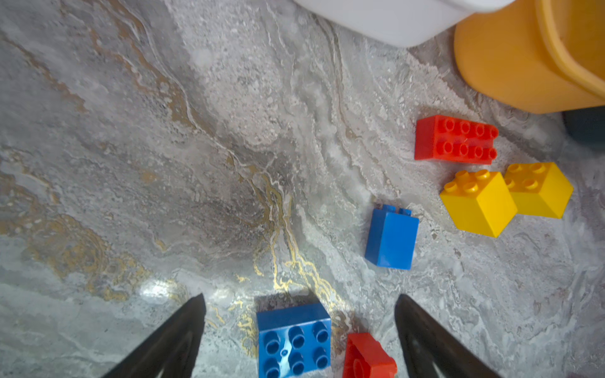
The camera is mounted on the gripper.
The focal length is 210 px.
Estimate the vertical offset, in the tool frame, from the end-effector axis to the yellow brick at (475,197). 0.8 centimetres up.
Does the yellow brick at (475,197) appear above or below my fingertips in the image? Above.
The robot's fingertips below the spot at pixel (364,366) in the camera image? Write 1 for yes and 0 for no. 0.
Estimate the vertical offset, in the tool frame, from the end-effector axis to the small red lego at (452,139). 4.2 centimetres up.
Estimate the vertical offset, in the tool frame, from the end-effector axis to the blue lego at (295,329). 4.9 centimetres down.
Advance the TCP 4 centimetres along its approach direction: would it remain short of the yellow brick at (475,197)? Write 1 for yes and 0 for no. 1
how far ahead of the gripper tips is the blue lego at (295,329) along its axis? About 2.1 centimetres.
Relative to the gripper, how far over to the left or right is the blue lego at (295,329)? 0.2 centimetres to the left.
